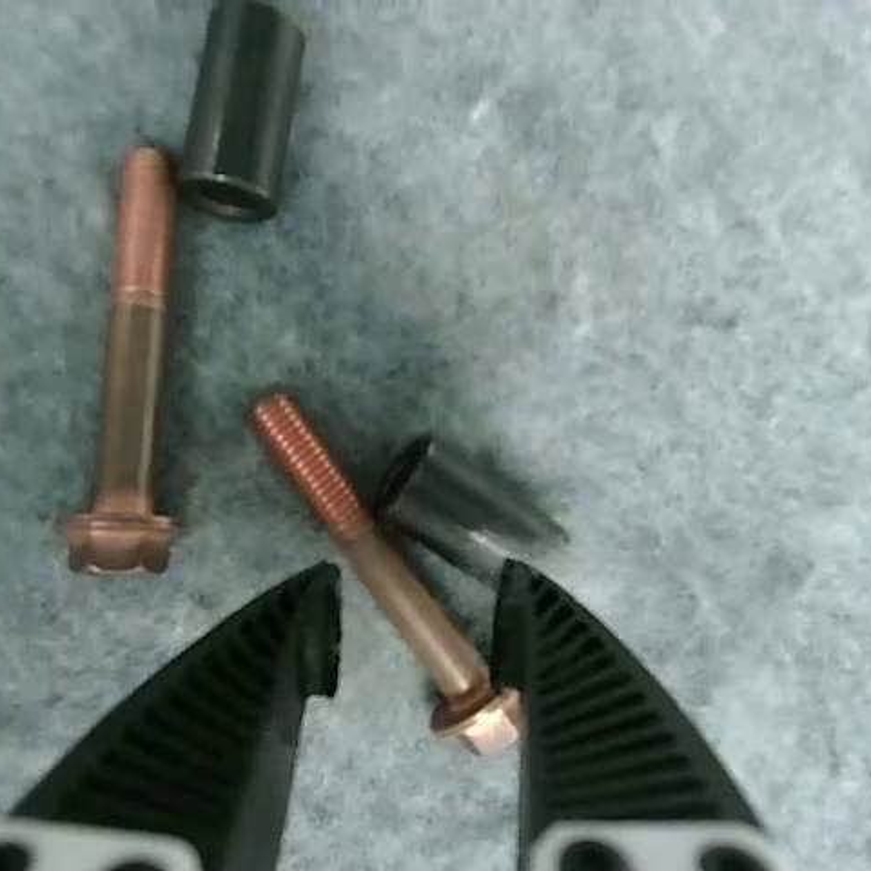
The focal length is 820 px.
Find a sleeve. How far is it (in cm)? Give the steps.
Pixel: (244, 111)
Opposite edges: (192, 99), (290, 119)
Span in pixels = sqrt((290 - 192)**2 + (119 - 99)**2) = 100 px
Actual span ~ 1.7 cm
Distance = focal length * actual span / span in pixels = 820 * 1.7 / 100 = 13.9 cm
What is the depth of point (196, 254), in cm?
14.6
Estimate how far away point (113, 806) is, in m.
0.08
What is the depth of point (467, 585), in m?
0.15
